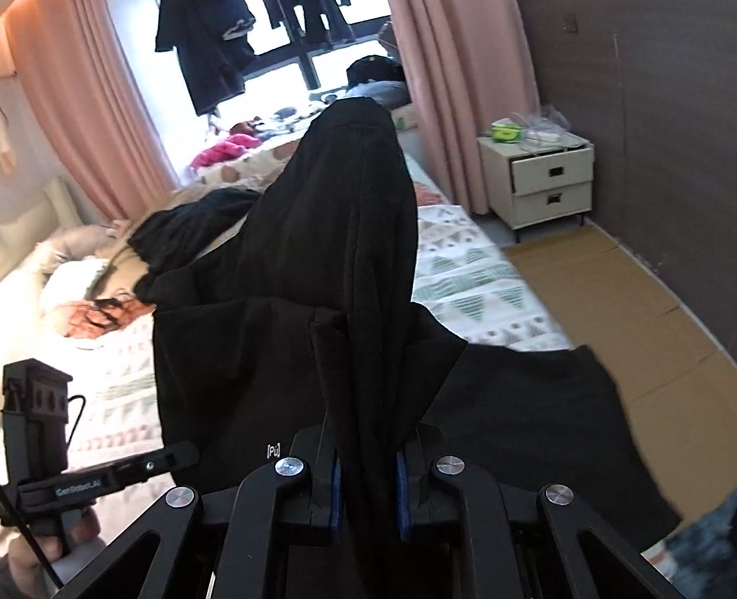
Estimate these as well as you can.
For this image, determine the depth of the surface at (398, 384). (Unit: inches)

3.9 inches

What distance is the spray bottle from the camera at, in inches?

I don't see any spray bottle in this image.

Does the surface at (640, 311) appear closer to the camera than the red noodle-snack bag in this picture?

I don't see any red noodle-snack bag in this image.

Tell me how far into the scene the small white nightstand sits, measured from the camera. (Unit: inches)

49.5 inches

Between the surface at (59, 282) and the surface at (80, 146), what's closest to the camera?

The surface at (59, 282)

